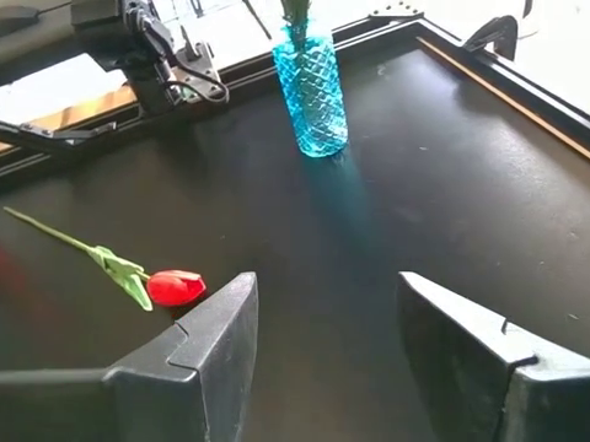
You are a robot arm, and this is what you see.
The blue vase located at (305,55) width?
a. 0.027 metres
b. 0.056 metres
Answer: b
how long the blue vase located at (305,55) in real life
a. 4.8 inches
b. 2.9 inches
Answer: a
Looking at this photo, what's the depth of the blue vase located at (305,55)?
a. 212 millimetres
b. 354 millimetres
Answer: b
